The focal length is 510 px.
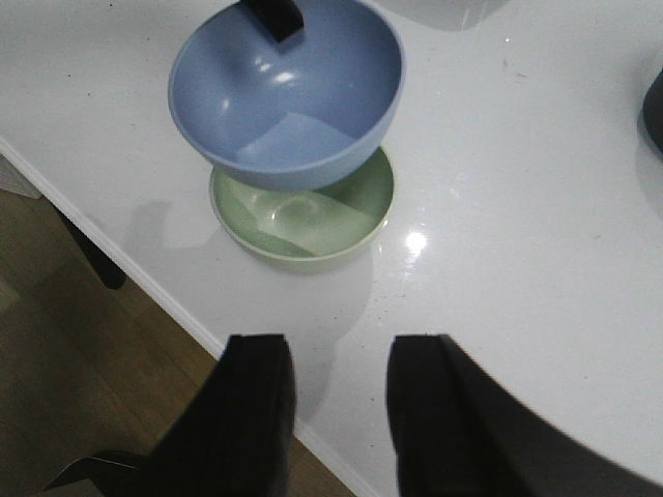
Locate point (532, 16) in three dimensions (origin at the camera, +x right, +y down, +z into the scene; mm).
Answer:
(227, -244, 570)

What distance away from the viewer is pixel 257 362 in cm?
10.0

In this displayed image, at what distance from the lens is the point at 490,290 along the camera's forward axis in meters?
0.39

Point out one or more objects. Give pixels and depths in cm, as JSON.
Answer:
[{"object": "green bowl", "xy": [311, 223], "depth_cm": 40.5}, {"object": "blue bowl", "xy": [285, 93], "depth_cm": 35.1}]

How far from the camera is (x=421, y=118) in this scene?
18.95 inches

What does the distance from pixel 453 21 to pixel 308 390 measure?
43.1 centimetres

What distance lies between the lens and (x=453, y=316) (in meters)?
0.37

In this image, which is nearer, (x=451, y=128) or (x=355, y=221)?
(x=355, y=221)

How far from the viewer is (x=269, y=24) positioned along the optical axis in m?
0.32

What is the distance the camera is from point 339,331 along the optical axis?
1.199 ft

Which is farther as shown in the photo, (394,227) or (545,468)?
(394,227)

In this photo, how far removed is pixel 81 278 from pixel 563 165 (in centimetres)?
116.7

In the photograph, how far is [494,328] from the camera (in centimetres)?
36.9

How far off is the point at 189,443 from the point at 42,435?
121.7cm

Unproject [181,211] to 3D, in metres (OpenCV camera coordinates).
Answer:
(-0.120, -0.020, 0.419)

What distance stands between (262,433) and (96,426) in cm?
118.0

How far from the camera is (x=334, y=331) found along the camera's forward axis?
1.199ft

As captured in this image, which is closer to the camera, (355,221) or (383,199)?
(383,199)
